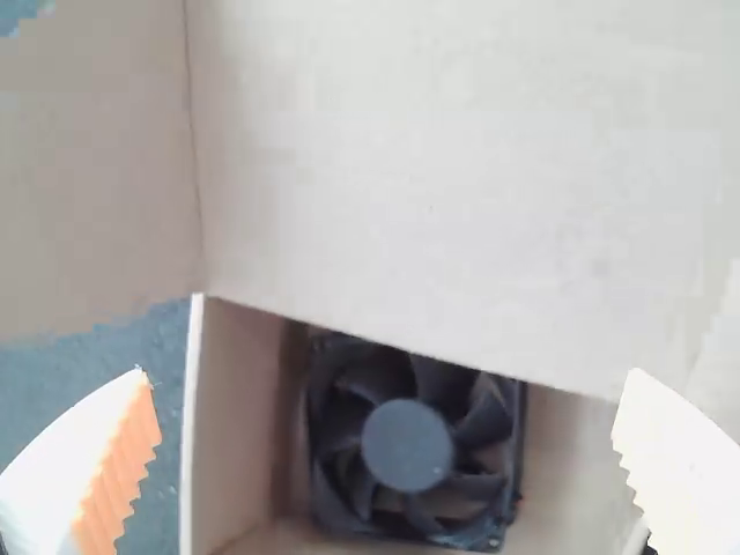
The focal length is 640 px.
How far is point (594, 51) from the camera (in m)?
0.142
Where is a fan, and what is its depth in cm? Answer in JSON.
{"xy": [401, 422], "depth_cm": 26.2}
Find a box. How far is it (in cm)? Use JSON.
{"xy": [487, 185], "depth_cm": 16.5}
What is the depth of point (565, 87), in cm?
14.8
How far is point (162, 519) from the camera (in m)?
0.363
